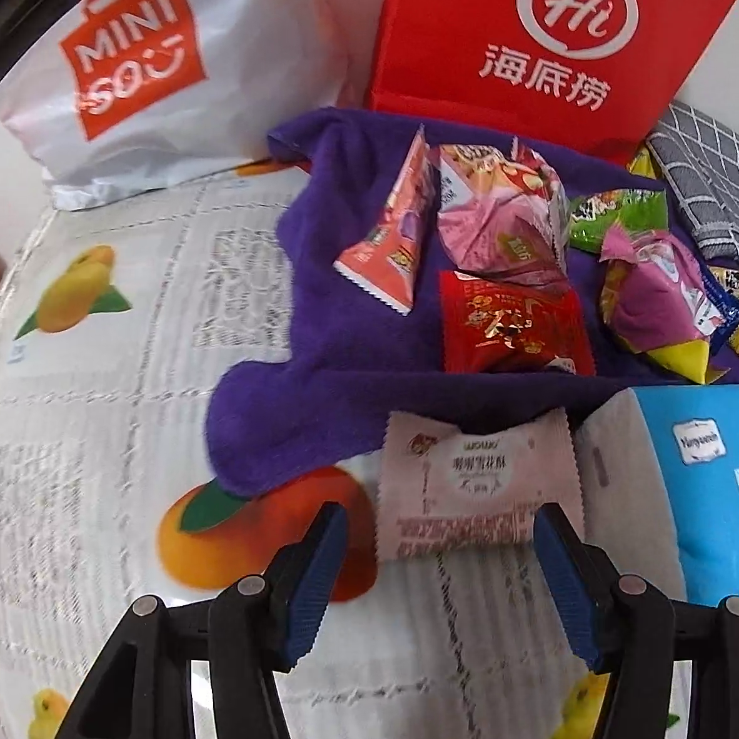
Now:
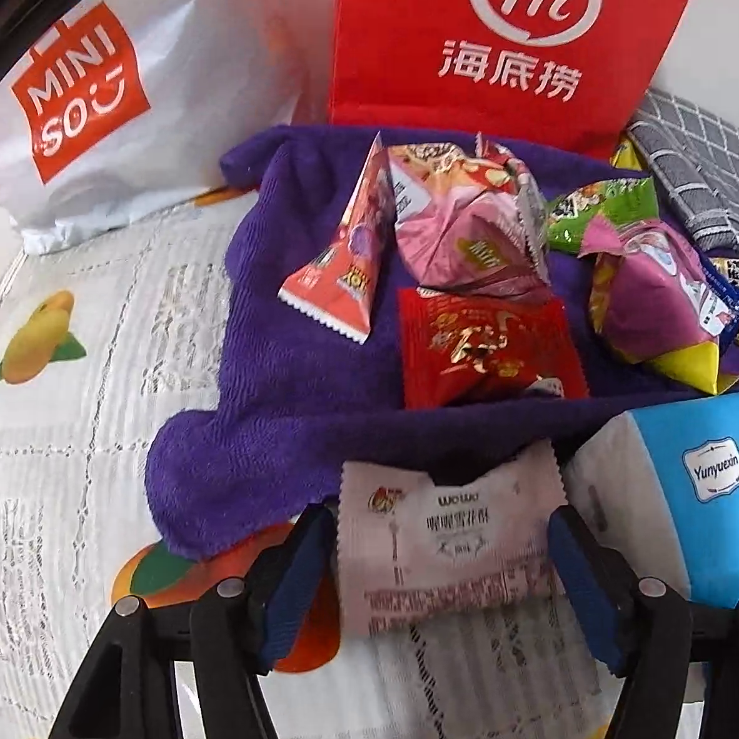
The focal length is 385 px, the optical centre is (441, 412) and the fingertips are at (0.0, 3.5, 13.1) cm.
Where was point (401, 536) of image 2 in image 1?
[431, 474]
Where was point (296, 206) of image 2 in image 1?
[344, 185]
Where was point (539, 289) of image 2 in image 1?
[560, 282]
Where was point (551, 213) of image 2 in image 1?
[572, 214]
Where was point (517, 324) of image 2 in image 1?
[541, 310]
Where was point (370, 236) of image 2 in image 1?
[416, 221]
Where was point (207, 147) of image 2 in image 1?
[255, 121]
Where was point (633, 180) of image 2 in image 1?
[648, 192]
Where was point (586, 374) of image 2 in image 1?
[595, 357]
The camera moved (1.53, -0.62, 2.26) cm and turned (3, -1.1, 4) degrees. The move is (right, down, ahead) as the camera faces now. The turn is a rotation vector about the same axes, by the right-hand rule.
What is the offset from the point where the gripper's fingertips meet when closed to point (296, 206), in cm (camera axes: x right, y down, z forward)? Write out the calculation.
Match in image 1: (344, 185)
Lens distortion: too large to triangulate
Depth ≈ 15.9 cm
Right of the camera ≈ -7.1 cm
Down from the camera ≈ -10.1 cm
Offset = (right, down, depth) - fingertips = (-7.1, -10.1, 15.9) - (0.0, 3.5, 13.1) = (-7.1, -13.6, 2.8) cm
Would the fingertips close on that exact spot? no
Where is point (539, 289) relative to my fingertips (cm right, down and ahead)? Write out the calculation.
Match in image 1: (560, 282)
Lens distortion: too large to triangulate
Depth ≈ 15.1 cm
Right of the camera ≈ 4.1 cm
Down from the camera ≈ -5.1 cm
Offset = (right, down, depth) - fingertips = (4.1, -5.1, 15.1) - (0.0, 3.5, 13.1) = (4.1, -8.6, 2.0) cm
Would the fingertips close on that exact spot? no
